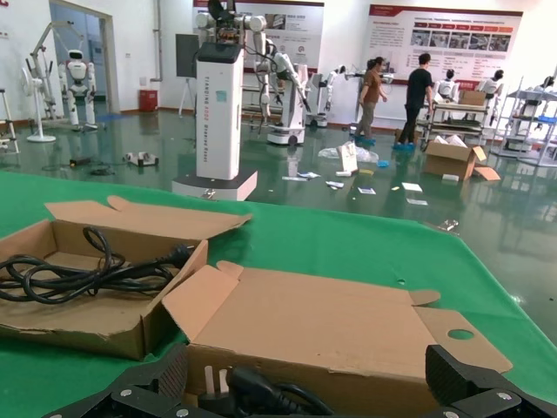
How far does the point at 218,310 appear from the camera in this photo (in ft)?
1.217

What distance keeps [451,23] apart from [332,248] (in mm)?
7066

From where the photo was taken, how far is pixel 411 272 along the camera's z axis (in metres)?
0.557

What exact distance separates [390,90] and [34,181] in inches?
265.35

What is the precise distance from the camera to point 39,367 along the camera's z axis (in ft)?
1.032

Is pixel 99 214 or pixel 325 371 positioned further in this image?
pixel 99 214

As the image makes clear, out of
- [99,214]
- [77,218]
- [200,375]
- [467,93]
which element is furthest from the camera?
[467,93]

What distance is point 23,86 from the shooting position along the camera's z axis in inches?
184.83

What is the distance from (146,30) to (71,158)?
12.449 feet

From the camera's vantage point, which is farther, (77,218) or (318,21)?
(318,21)

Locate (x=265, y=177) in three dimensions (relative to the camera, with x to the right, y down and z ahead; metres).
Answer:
(-0.163, -0.380, 3.851)

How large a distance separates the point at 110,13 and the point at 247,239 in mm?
6667

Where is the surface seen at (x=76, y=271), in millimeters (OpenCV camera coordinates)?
(-251, 74, 415)

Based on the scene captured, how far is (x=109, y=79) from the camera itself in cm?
600.1

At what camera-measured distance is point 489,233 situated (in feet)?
9.329

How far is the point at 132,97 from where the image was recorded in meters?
6.384

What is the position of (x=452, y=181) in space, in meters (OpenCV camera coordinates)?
(2.207, -0.378, 4.359)

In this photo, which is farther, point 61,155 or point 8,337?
point 61,155

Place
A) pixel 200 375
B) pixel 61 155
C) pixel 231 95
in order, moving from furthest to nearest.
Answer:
pixel 61 155
pixel 231 95
pixel 200 375

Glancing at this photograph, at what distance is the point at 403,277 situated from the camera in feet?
1.767

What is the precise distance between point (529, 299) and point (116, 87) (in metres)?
6.555

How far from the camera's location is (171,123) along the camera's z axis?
6.653 m

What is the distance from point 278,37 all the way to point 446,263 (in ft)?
22.542
